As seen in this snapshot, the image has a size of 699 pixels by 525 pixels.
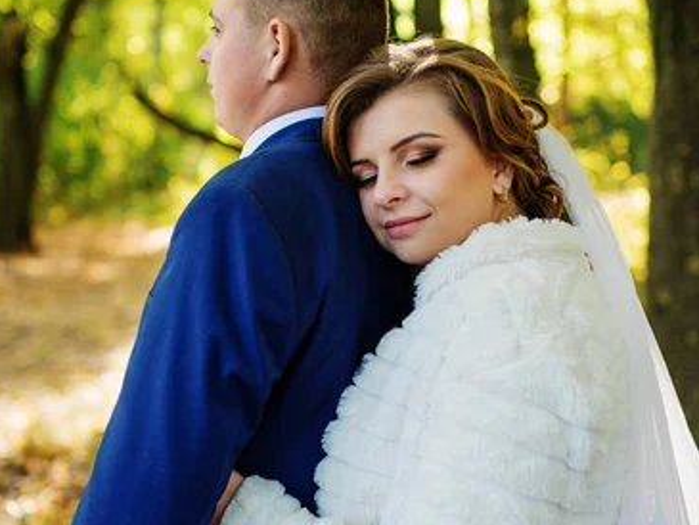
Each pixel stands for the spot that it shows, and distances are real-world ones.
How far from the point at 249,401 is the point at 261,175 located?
42 centimetres

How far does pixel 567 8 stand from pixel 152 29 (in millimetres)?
10044

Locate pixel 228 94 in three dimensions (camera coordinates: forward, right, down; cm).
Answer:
(194, -26, -36)

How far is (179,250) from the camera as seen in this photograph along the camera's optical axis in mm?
1610

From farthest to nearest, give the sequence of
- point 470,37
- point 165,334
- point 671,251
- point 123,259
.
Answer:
point 123,259 > point 470,37 > point 671,251 > point 165,334

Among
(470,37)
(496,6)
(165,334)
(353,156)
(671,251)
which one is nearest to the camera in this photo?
(165,334)

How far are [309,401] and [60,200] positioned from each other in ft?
70.3

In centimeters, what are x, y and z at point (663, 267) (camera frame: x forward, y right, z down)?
(434, 149, 2)

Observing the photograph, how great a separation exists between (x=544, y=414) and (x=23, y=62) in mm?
15372

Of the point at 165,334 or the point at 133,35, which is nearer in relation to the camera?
the point at 165,334

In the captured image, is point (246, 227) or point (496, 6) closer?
point (246, 227)

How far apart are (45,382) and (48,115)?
27.4 feet

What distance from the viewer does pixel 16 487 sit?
19.2 feet

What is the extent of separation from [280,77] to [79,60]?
46.9 feet

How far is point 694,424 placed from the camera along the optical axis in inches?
175

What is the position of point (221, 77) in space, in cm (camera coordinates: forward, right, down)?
(194, -27, -39)

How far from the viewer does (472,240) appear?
1778 millimetres

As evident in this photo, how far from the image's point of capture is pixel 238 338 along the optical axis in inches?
61.3

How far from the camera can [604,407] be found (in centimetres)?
160

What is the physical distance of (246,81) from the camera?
1.93 meters

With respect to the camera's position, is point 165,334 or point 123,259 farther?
point 123,259

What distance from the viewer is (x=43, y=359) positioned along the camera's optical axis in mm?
9401

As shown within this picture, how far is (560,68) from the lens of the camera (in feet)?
60.6
